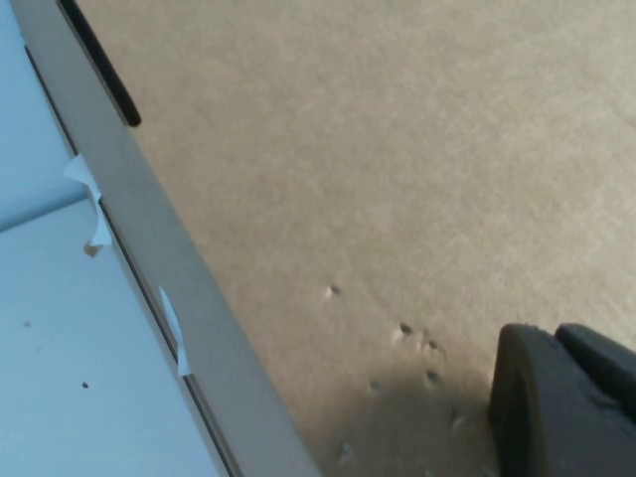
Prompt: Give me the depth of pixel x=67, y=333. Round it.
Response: approx. 41 centimeters

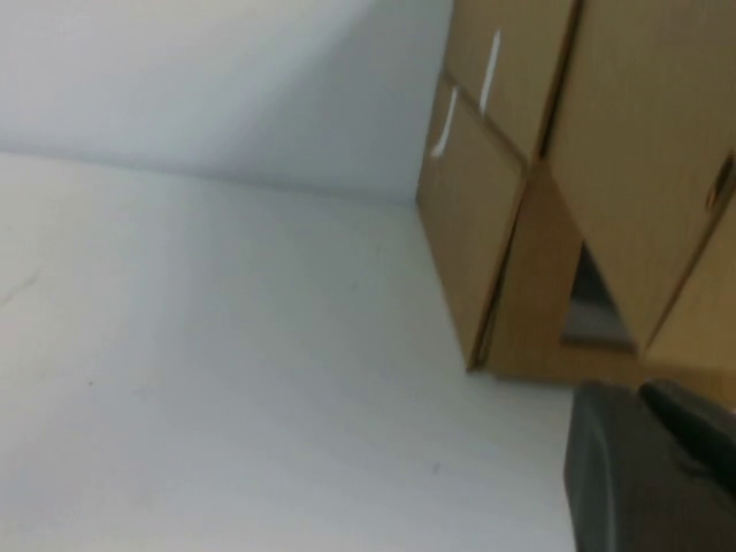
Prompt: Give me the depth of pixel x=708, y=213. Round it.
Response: approx. 25 centimeters

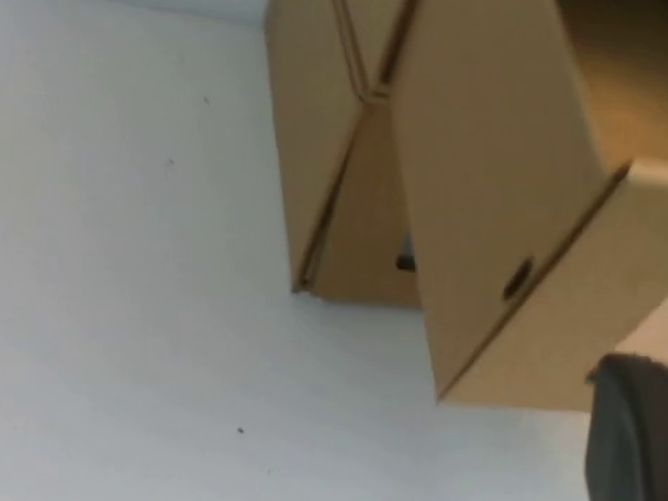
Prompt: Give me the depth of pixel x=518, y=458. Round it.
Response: approx. 46 centimeters

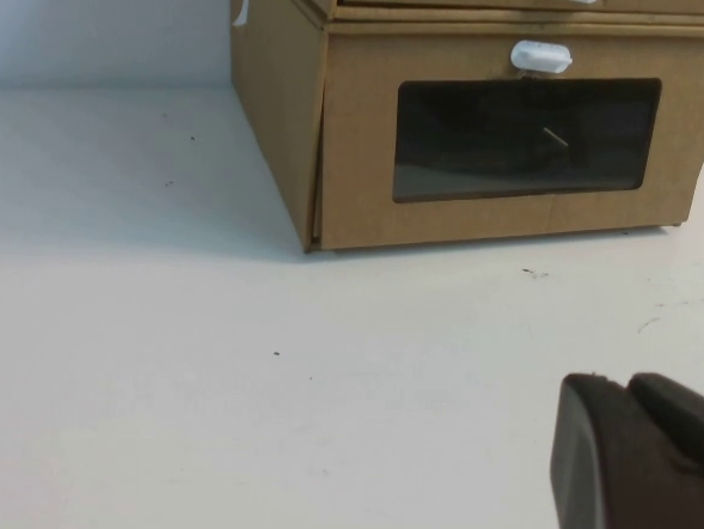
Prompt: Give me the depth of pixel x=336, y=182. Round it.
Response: approx. 43 centimeters

